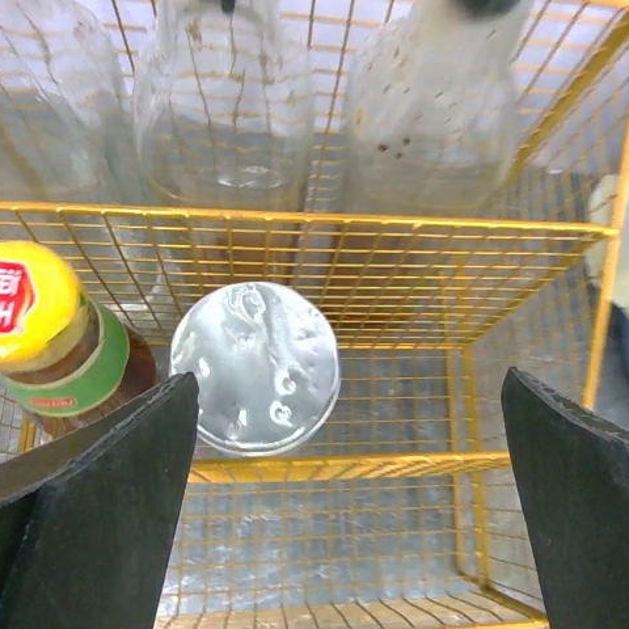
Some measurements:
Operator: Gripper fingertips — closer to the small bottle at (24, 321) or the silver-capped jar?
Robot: the silver-capped jar
